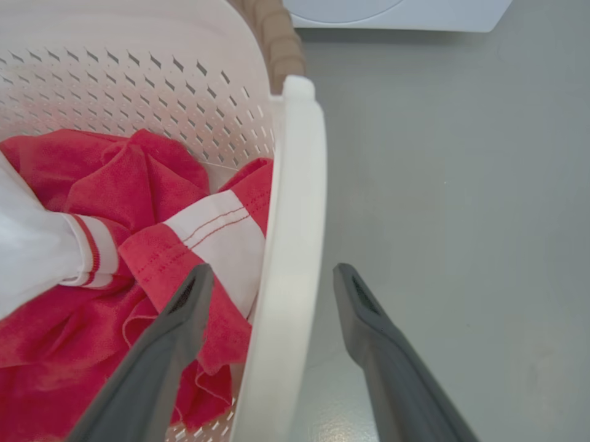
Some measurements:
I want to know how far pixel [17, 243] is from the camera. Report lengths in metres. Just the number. 0.117
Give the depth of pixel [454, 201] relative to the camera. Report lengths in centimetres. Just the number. 21.9
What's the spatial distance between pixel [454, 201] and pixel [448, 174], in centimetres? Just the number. 2.0
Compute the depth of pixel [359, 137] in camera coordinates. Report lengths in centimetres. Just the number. 22.8
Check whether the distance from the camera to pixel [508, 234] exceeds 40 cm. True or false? False.
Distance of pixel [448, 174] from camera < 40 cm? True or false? True.
